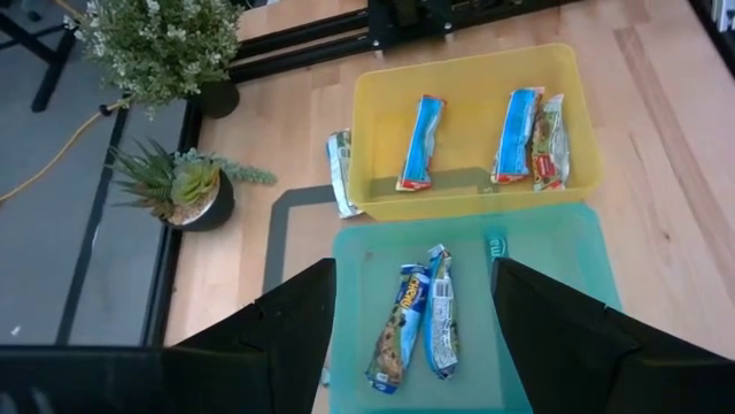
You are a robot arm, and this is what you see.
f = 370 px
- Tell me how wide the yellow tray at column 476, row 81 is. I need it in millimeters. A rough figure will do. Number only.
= 260
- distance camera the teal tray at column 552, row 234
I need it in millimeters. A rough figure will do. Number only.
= 402
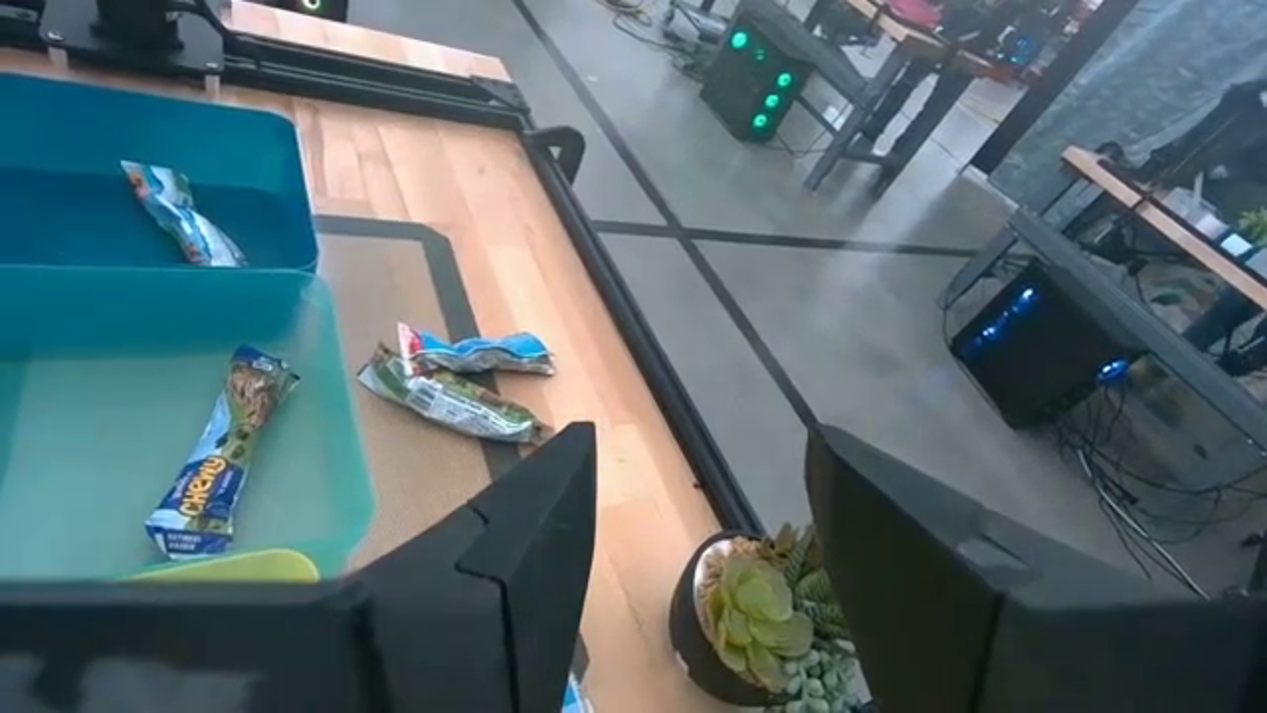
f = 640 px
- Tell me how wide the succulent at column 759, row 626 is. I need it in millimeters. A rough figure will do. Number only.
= 64
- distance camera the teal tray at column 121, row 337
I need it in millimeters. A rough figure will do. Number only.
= 379
